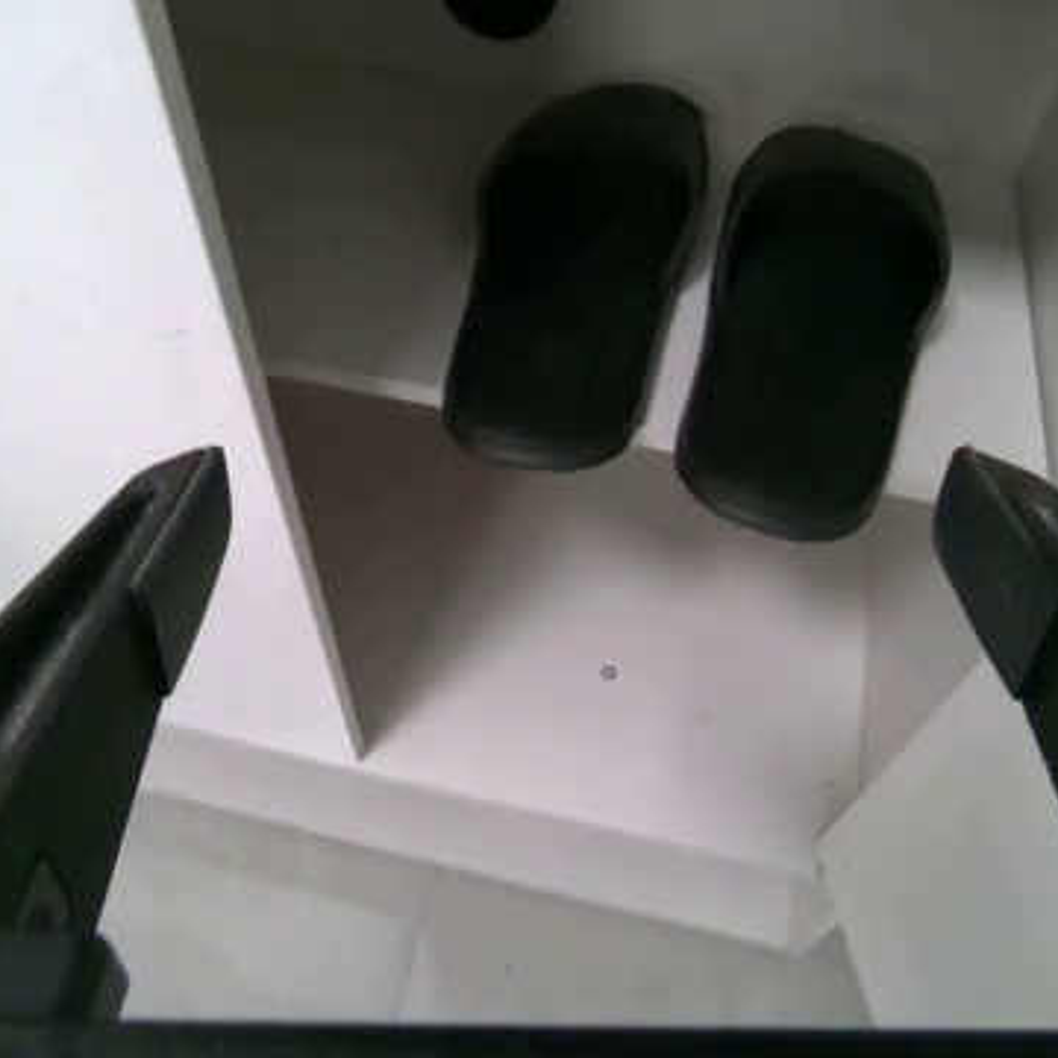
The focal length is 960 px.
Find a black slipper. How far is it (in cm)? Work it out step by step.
Pixel: (598, 171)
Edge pixels: (480, 254), (670, 294)
Size in the image = sqrt((670 - 480)^2 + (294 - 254)^2) = 194 px
True size: about 8.0 cm
Depth = focal length * true size / size in the image = 960 * 8.0 / 194 = 39.6 cm
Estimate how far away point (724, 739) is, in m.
0.534
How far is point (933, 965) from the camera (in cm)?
38.3
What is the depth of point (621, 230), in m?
0.402
